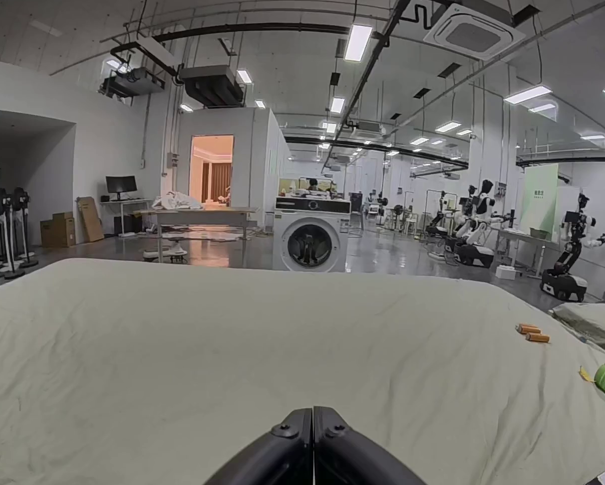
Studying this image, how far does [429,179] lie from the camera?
7.819m

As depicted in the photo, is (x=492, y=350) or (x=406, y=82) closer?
(x=492, y=350)

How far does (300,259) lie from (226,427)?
206.0cm

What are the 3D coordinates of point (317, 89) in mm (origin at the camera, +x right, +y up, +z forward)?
(442, 5126, 8740)

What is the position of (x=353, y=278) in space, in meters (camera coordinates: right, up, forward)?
(0.184, -0.127, 1.015)

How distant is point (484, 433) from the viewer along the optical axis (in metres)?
0.272

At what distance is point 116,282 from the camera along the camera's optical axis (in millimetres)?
818

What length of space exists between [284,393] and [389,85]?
1006.8 cm

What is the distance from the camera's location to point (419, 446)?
0.876 feet

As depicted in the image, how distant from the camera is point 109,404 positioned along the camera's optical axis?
302 millimetres

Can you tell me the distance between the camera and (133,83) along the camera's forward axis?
4934mm

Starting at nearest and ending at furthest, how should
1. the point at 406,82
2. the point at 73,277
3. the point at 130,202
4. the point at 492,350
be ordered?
1. the point at 492,350
2. the point at 73,277
3. the point at 130,202
4. the point at 406,82

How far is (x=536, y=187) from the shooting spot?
415.5 cm

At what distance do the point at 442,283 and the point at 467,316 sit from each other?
1.071 feet

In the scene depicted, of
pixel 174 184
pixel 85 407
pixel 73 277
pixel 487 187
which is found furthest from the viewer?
pixel 174 184

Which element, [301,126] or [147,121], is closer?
[147,121]

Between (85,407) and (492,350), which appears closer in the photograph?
(85,407)

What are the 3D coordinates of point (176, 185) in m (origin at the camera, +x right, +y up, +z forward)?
(-3.252, 1.535, 6.895)

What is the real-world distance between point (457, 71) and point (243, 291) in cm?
918.5

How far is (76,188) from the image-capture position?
4321mm

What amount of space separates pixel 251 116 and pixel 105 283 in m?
6.788

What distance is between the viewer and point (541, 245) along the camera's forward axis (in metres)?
3.841

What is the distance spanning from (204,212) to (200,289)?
143.3 cm
